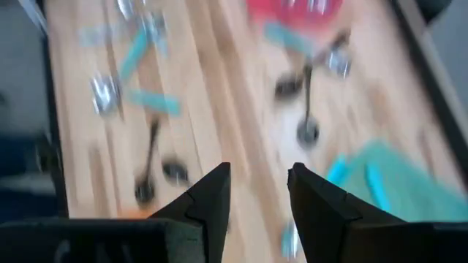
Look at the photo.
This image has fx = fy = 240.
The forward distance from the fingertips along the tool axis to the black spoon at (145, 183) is 29 centimetres.
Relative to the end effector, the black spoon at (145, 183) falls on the left.
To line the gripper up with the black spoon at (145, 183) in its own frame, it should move 19 centimetres to the left and 19 centimetres down.
